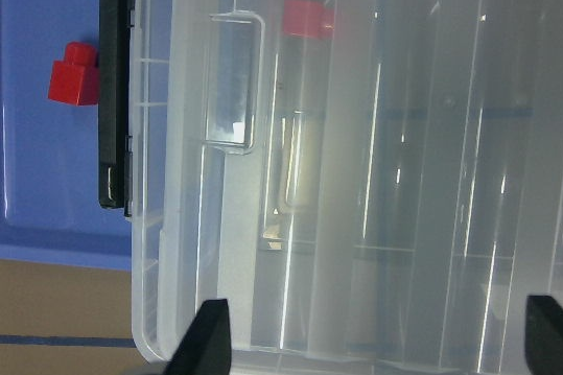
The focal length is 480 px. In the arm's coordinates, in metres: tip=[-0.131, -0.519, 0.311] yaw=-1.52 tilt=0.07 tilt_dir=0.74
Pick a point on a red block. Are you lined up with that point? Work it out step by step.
Red block: at (75, 74)
Where the gripper would land: (366, 174)
Error right in the image ≈ -0.263 m
Error up in the image ≈ 0.098 m
Image right, in the arm's axes = (cos(yaw), sin(yaw)) = (cos(-1.52), sin(-1.52)) = (0.051, -0.999)
Image up, in the arm's axes = (-sin(yaw), cos(yaw)) = (0.999, 0.051)
Move = error right · image right + error up · image up = -0.263 · (0.051, -0.999) + 0.098 · (0.999, 0.051) = (0.084, 0.268) m
New position = tip + move = (-0.131, -0.519) + (0.084, 0.268) = (-0.047, -0.251) m
Distance to move = √(0.084² + 0.268²) = 0.281 m
Lined up (within 0.02 m)? 0.281 ≥ 0.02, so no
